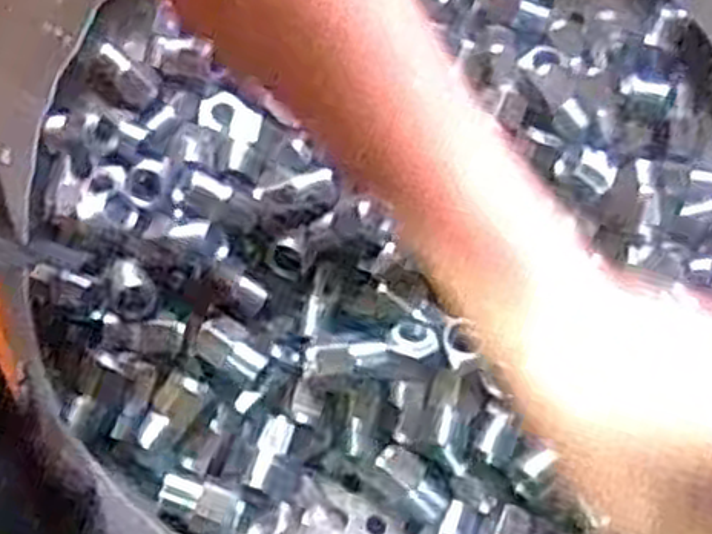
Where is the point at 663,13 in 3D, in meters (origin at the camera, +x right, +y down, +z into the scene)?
(0.167, -0.139, 0.605)

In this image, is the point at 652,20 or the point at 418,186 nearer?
the point at 418,186

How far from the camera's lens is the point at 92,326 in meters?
0.523

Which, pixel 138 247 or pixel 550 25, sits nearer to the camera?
pixel 138 247

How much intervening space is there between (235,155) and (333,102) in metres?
0.216

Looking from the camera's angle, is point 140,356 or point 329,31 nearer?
point 329,31

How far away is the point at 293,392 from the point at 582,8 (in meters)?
0.272

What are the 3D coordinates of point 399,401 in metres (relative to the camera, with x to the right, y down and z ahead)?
(0.021, 0.065, 0.540)

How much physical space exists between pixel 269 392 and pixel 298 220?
0.282ft

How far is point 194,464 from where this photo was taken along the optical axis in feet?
1.730

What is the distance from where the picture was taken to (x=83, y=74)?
591mm

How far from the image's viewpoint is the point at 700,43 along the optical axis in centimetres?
60.8

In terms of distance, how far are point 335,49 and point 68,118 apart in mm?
270

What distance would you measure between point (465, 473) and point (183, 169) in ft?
0.675

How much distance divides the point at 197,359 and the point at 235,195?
83 millimetres

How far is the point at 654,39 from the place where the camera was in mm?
607

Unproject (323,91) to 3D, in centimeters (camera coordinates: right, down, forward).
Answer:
(-1.0, -5.4, 33.0)

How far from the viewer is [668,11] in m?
0.604

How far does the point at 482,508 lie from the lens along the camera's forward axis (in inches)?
21.71

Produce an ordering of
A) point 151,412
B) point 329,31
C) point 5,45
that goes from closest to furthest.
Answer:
1. point 329,31
2. point 151,412
3. point 5,45

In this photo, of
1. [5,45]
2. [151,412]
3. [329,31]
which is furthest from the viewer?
[5,45]

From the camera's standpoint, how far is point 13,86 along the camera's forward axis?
1.013 meters

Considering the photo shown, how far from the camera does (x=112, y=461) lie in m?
0.521
